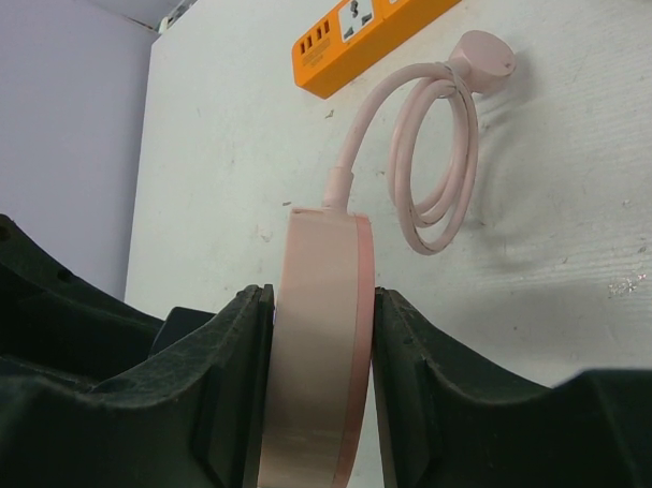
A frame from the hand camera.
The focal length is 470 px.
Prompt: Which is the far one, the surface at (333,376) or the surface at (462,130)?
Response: the surface at (462,130)

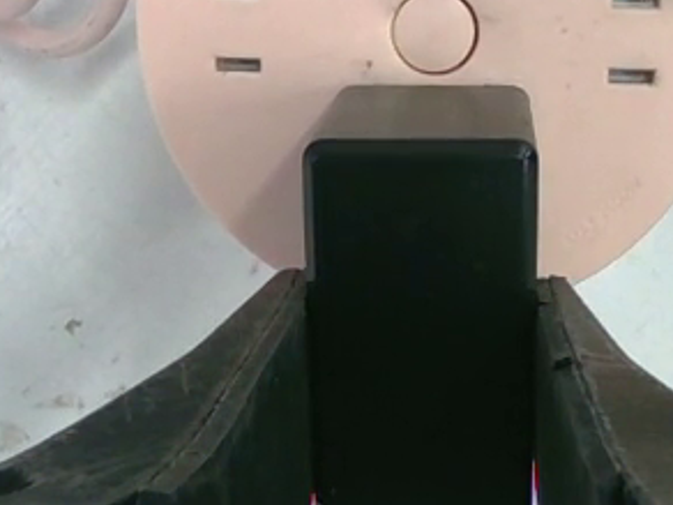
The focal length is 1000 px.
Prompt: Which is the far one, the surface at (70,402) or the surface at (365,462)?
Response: the surface at (70,402)

